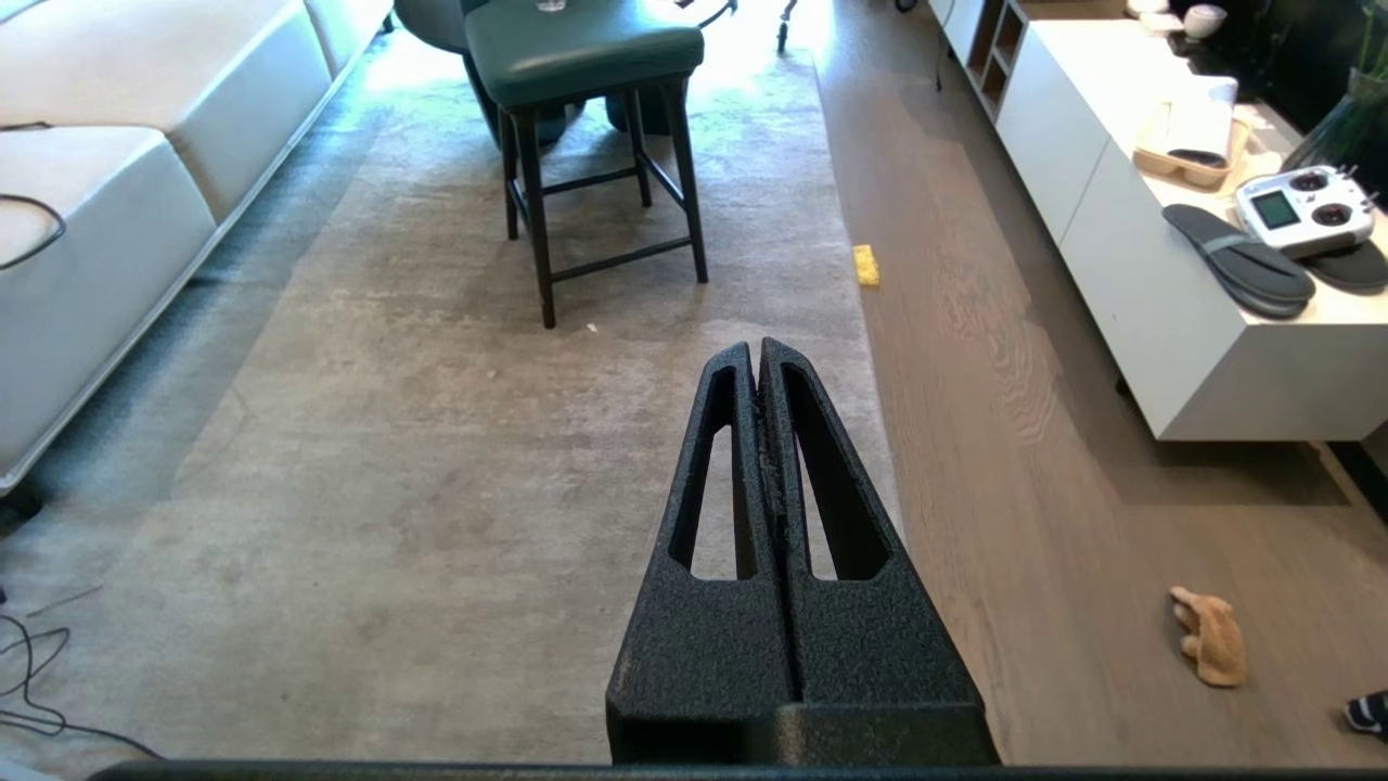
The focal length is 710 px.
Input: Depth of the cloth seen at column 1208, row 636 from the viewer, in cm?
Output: 107.5 centimetres.
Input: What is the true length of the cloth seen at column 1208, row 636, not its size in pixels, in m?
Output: 0.140 metres.
